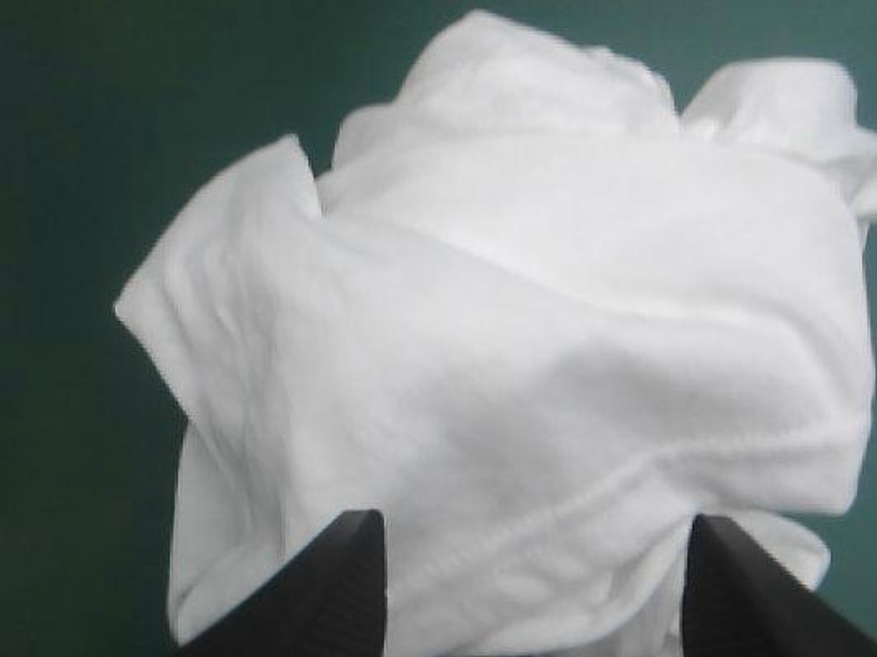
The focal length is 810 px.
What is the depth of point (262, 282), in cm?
17.6
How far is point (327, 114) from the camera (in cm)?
27.4
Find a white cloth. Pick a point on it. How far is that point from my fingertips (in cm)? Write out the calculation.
Where the fingertips would meet: at (534, 571), depth ≈ 12.2 cm
White cloth: at (554, 321), depth ≈ 16.4 cm
Forward = object depth - fingertip depth = 16.4 - 12.2 = 4.2 cm
Right of the fingertips ≈ 0.5 cm
Down from the fingertips ≈ -3.9 cm
Straight-line distance = √(forward² + right² + down²) = √(4.2² + 0.5² + (-3.9)²) = 5.8 cm
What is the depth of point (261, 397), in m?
0.173
